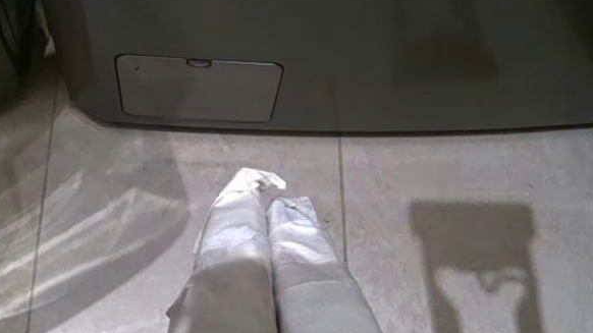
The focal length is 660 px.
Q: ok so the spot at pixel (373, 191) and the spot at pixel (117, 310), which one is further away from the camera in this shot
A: spot at pixel (373, 191)
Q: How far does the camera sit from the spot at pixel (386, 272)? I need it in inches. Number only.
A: 28.9
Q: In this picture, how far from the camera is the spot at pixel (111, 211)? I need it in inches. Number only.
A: 28.0
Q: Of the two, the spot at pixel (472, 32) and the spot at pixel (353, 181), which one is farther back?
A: spot at pixel (353, 181)
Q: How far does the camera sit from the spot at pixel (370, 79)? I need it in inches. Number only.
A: 27.2
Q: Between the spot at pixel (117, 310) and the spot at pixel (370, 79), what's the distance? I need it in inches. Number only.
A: 13.7
